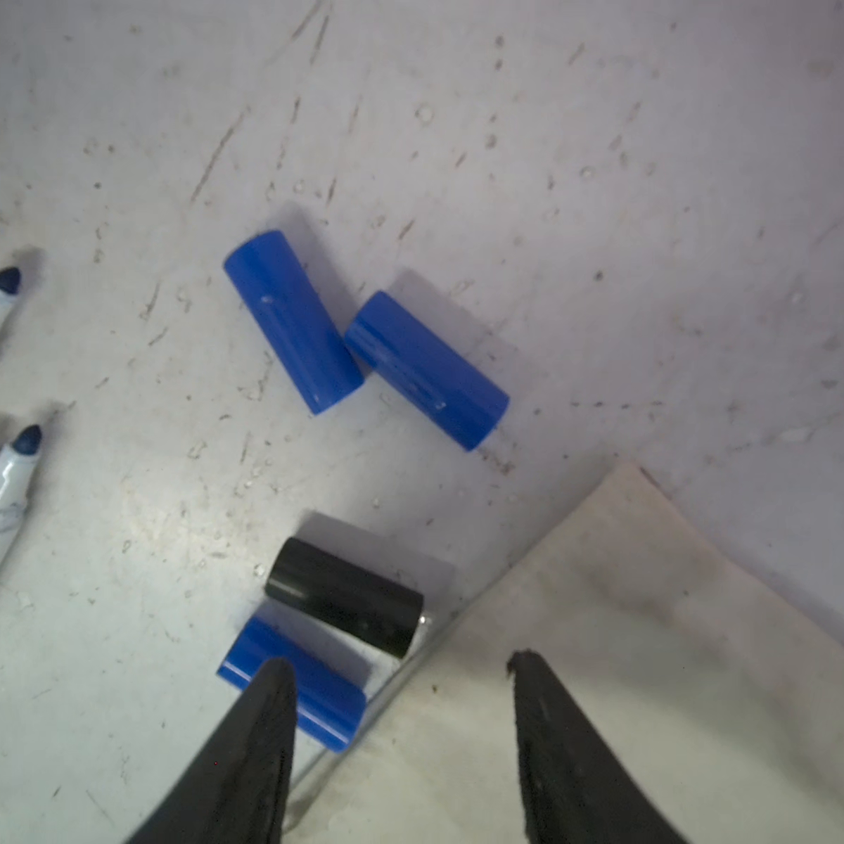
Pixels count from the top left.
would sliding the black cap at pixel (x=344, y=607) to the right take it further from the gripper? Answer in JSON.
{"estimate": false}

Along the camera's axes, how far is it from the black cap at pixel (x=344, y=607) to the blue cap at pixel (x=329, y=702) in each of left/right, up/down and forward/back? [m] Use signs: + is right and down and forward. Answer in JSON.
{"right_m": -0.004, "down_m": 0.023, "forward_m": 0.007}

